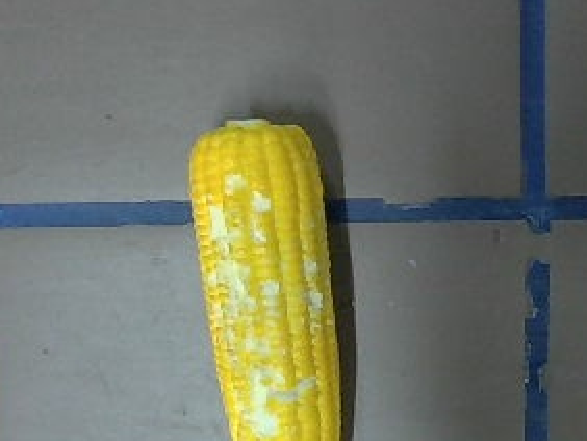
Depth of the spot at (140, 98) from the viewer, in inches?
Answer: Roughly 15.9 inches.
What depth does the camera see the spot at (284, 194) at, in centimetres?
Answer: Roughly 35.6 centimetres.
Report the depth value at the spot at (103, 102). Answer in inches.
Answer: Roughly 16.0 inches.
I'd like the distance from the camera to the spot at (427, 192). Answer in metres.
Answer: Roughly 0.397 metres.
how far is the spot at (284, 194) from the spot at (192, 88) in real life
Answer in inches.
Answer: Roughly 2.9 inches.
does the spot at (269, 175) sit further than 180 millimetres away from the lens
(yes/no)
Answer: Yes.
